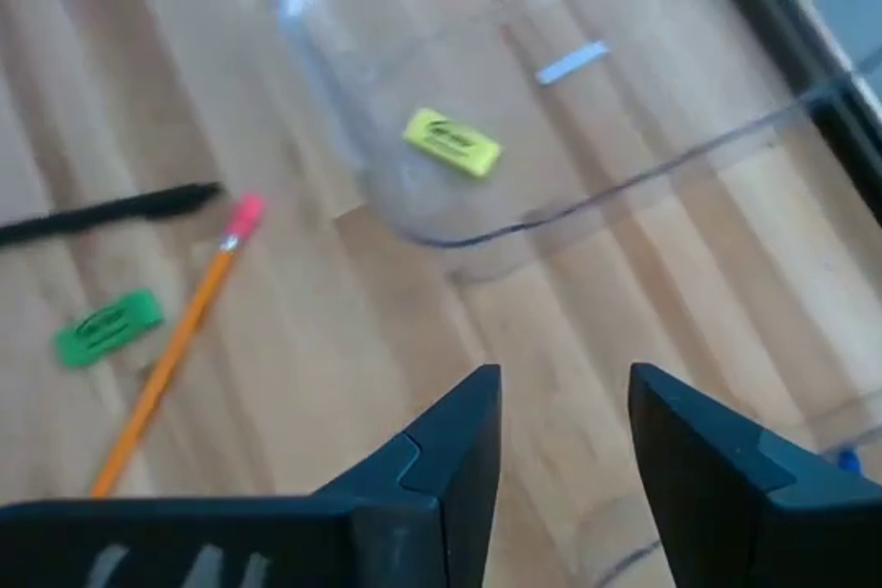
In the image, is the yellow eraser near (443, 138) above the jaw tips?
Yes

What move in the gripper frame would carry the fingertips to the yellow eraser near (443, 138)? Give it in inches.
2.2 to the left, 1.3 up and 8.4 forward

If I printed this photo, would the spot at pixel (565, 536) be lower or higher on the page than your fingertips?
Lower

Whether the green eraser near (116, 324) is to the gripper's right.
No

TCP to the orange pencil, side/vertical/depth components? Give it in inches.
6.1 to the left, 0.0 up and 7.3 forward

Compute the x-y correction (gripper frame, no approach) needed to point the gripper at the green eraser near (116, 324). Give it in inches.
8.6 to the left and 2.1 down

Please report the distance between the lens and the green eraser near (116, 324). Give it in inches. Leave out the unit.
10.6

